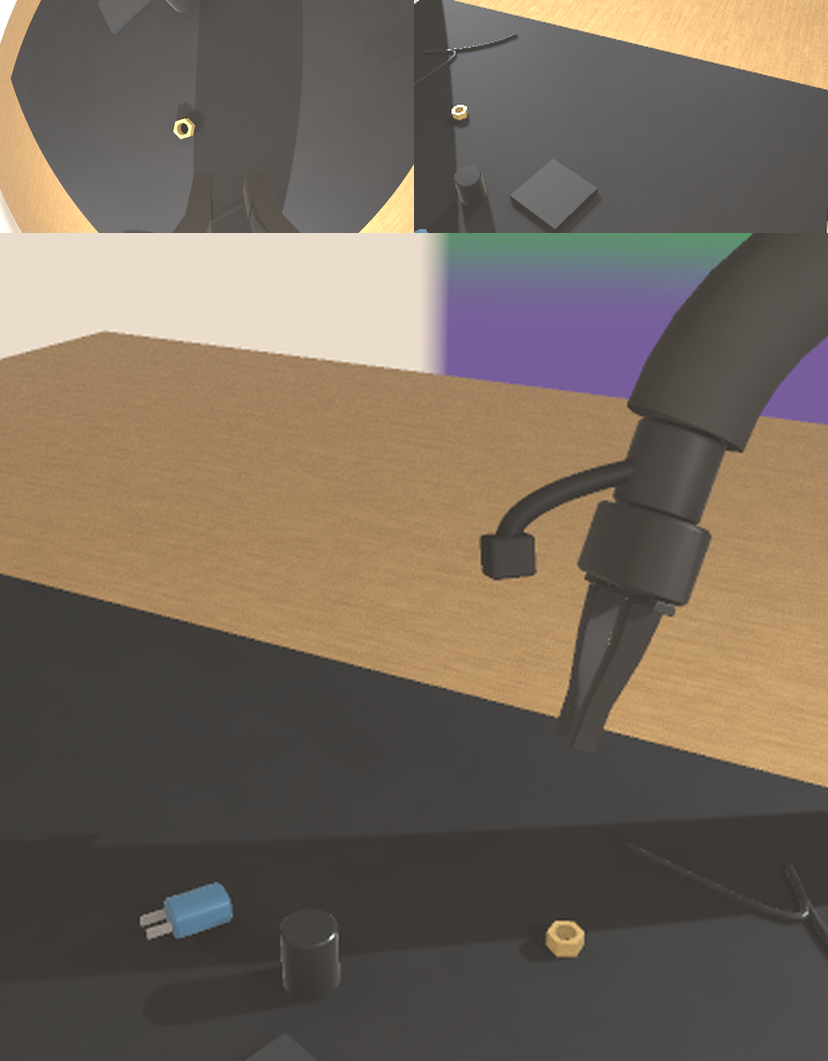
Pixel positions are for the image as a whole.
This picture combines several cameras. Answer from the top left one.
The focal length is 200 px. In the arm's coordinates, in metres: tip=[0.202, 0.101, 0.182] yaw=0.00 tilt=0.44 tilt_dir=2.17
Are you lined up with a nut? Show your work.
Nut: pixel (178, 129)
Going straight down, the gripper lands at: (245, 148)
Offset right in the image ≈ -0.071 m
Offset up in the image ≈ 0.018 m
Image right, in the arm's axes = (cos(yaw), sin(yaw)) = (cos(0.00), sin(0.00)) = (1.000, 0.000)
Image up, in the arm's axes = (-sin(yaw), cos(yaw)) = (0.000, 1.000)
Move = offset right · image right + offset up · image up = -0.071 · (1.000, 0.000) + 0.018 · (0.000, 1.000) = (-0.071, 0.018) m
Target = tip + move = (0.202, 0.101) + (-0.071, 0.018) = (0.131, 0.119) m
Distance to move = √((-0.071)² + 0.018²) = 0.073 m
Lined up (within 0.02 m)? 0.073 ≥ 0.02, so no
